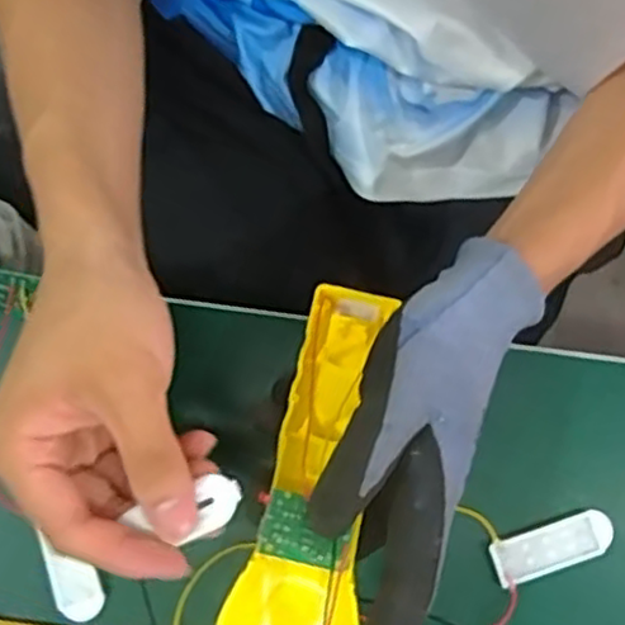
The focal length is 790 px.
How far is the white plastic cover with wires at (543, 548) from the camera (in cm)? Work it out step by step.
Endpoints: (493, 566), (613, 527)
Actual size ≈ 6.0 cm
Size in pixels = √((613 - 493)² + (566 - 527)²) = 126 px
Depth = focal length × actual size / size in pixels = 790 × 6.0 / 126 = 37.6 cm
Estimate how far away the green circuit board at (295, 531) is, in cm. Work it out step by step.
Endpoints: (261, 519), (350, 541)
Actual size ≈ 3.6 cm
Size in pixels = √((350 - 261)² + (541 - 519)²) = 92 px
Depth = focal length × actual size / size in pixels = 790 × 3.6 / 92 = 30.9 cm
